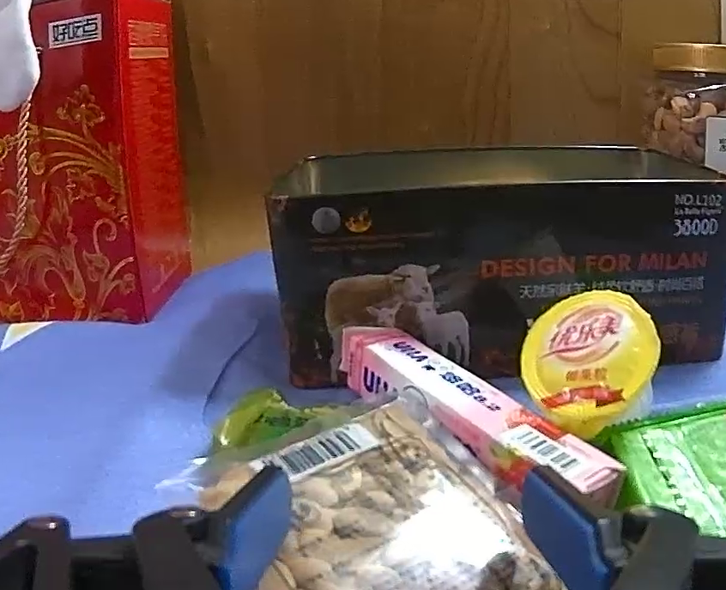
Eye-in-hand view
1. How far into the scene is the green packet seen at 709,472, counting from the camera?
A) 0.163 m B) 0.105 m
A
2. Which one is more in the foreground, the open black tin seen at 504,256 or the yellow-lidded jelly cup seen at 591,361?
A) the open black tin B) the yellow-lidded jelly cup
B
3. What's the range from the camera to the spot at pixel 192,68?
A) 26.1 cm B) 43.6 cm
B
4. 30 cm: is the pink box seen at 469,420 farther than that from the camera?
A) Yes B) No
B
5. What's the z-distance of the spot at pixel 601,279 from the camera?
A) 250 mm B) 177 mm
A
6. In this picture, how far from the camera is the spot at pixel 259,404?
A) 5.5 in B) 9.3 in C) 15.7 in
B
